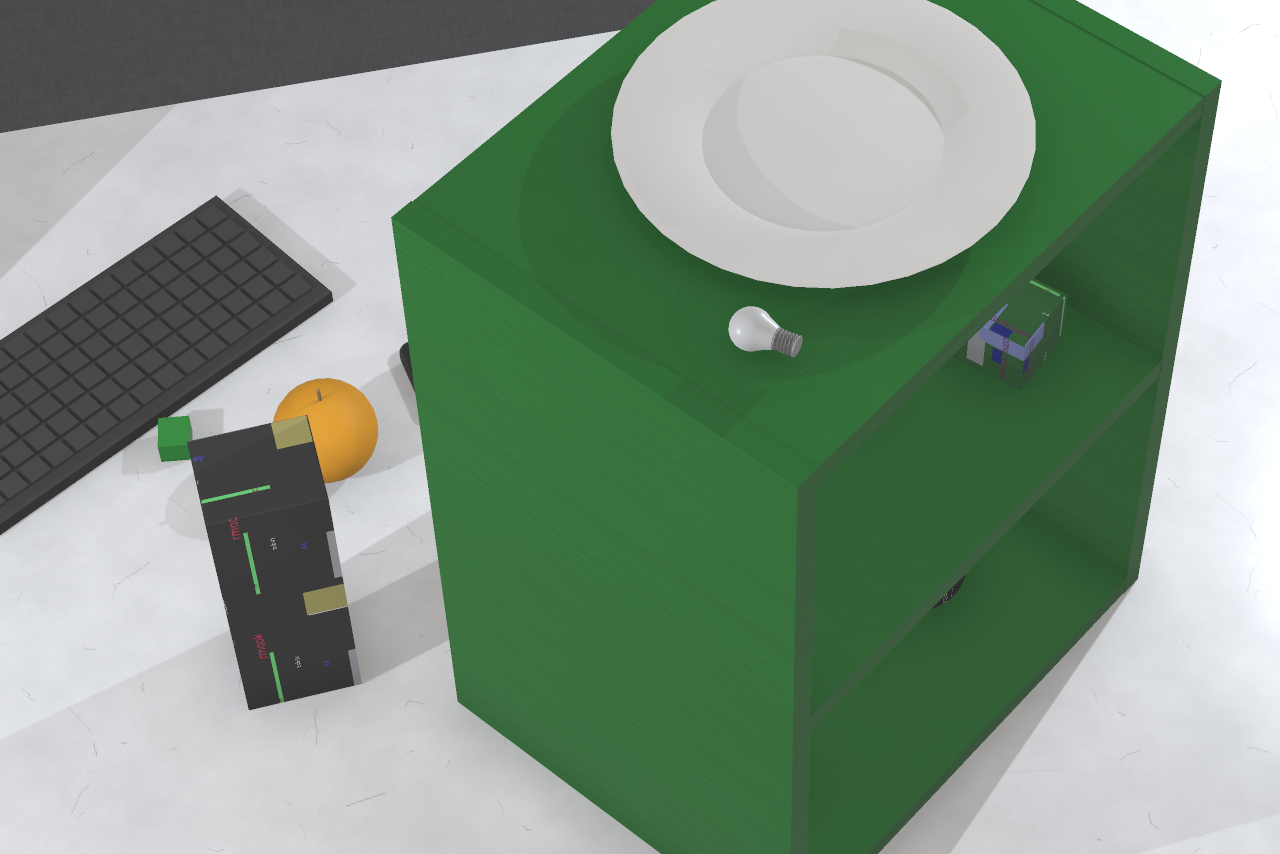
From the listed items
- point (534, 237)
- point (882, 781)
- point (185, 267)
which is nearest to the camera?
point (534, 237)

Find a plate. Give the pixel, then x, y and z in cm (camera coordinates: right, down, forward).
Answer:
(823, 138), at (9.7, -15.2, 162.8)

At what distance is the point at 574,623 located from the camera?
176.9 centimetres

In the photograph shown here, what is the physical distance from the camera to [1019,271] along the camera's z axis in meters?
1.572

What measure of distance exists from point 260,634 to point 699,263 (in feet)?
1.546

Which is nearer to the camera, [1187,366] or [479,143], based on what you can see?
[1187,366]

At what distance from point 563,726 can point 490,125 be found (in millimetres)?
578

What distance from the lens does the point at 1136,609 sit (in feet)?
6.552

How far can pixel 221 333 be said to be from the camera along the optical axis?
214.2 centimetres

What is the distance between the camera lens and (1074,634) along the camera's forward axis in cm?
196.9

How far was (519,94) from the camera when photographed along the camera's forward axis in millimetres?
2300

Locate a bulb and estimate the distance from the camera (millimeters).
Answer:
(761, 332), 1529 millimeters

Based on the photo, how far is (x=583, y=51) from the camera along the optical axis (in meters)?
2.326

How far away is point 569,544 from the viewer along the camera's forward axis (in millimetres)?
1707

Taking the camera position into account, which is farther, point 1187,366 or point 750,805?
point 1187,366

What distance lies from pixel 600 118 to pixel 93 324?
627mm

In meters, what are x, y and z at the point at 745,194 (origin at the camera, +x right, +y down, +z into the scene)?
(0.055, -0.121, 1.605)

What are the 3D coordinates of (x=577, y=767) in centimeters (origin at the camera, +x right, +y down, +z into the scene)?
(-3.8, 21.0, 190.0)

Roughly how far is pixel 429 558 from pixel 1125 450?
1.525ft
